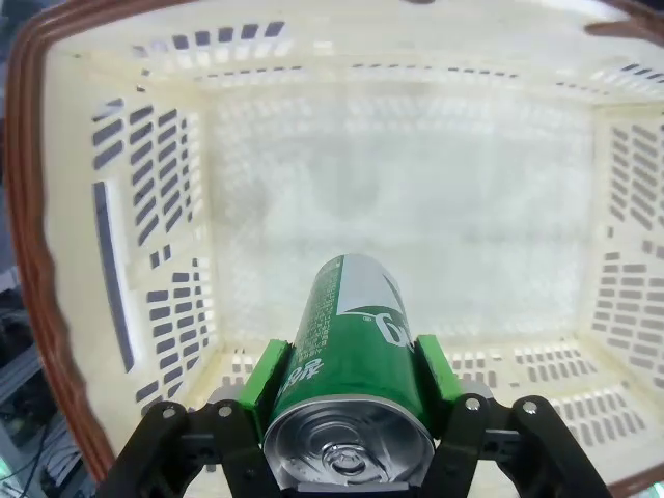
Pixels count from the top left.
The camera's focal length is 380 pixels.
Depth reading at the held green can at [358, 332]? Tell me briefly.
Answer: About 13.0 cm from the camera.
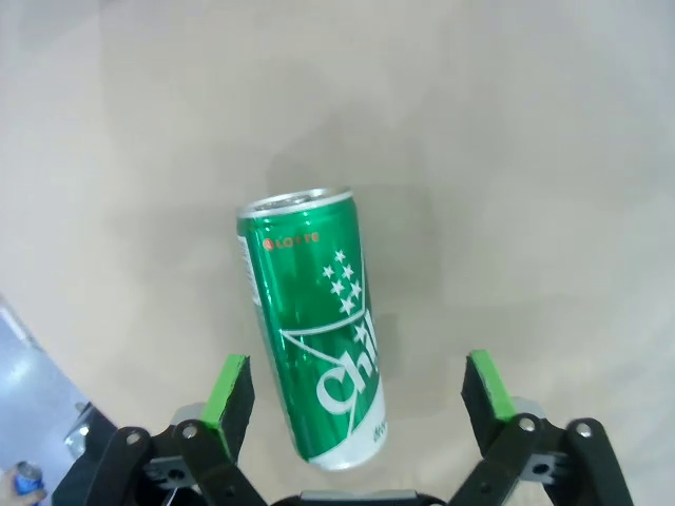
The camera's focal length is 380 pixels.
Depth reading at the green can at [311, 317]? Tell me briefly.
Answer: About 15.0 cm from the camera.
